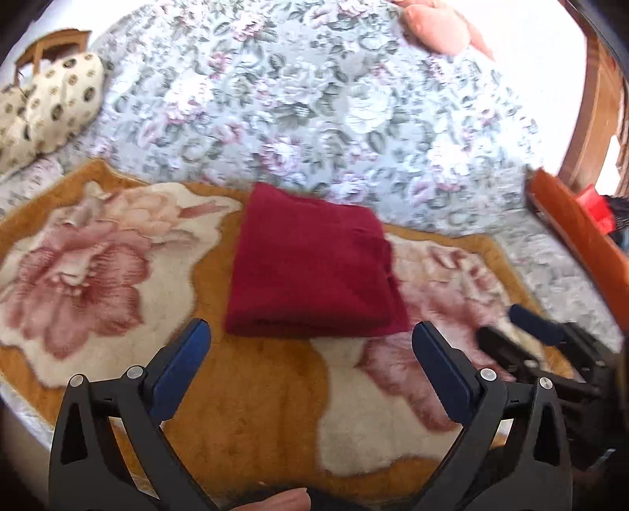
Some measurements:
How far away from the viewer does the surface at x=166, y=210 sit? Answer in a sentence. The depth is 13.7 in.
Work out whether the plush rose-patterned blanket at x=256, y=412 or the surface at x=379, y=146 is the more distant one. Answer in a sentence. The surface at x=379, y=146 lies farther out.
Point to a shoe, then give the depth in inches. I can't spot any shoe.
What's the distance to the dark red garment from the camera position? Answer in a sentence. Its depth is about 9.7 in.
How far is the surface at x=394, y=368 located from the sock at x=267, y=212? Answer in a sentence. The camera can't see the sock from here.
